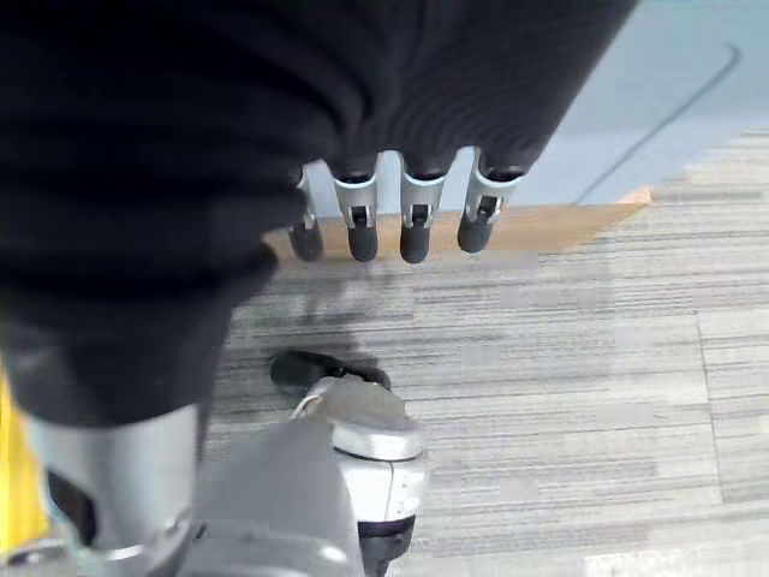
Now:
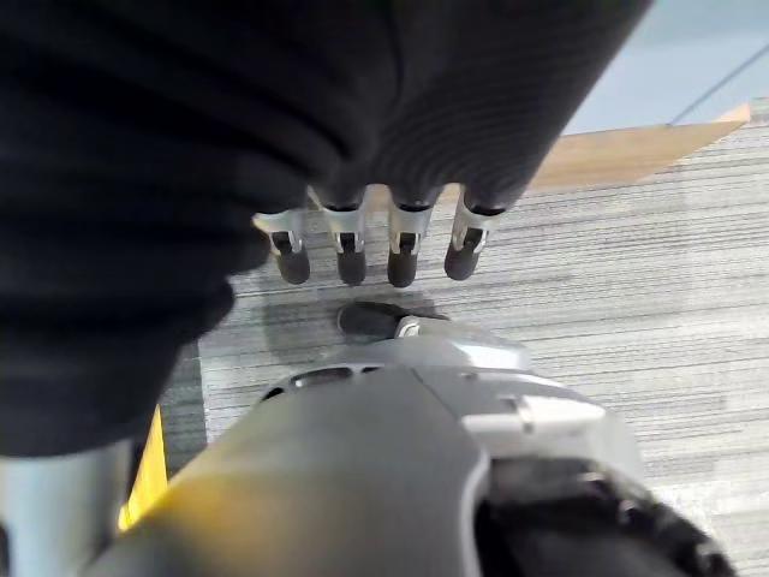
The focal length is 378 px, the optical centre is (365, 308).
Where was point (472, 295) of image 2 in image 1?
[408, 349]
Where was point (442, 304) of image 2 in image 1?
[378, 357]
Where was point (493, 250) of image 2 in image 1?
[430, 306]
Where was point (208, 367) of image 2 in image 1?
hidden
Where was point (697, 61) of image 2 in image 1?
[572, 149]
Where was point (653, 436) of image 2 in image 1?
[585, 502]
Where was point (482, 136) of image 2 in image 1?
on the gripper
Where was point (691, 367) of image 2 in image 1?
[621, 431]
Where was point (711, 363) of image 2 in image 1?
[640, 428]
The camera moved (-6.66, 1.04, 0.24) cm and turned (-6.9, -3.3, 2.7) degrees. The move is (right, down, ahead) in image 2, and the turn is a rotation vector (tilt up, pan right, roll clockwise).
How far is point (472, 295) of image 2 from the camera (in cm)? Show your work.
In image 1: (408, 349)
Lens distortion: small
Without the rotation = (408, 349) rotated by (6.9, 3.3, -2.7) degrees = (431, 301)
Shift in x = 431 - 472 = -41 px
Pixels from centre = 431 - 365 = 66 px
Depth = (focal length × move right - pixels from centre × move ahead) / shift = (378 × (-6.66) - 66 × 0.24) / (-41) = (-2517.48 - 15.84) / (-41) = -2533.32 / (-41) = 61.8 cm
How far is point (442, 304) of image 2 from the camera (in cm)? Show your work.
In image 1: (378, 357)
Lens distortion: small
Without the rotation = (378, 357) rotated by (6.9, 3.3, -2.7) degrees = (401, 310)
Shift in x = 401 - 442 = -41 px
Pixels from centre = 401 - 365 = 36 px
Depth = (focal length × move right - pixels from centre × move ahead) / shift = (378 × (-6.66) - 36 × 0.24) / (-41) = (-2517.48 - 8.64) / (-41) = -2526.12 / (-41) = 61.6 cm
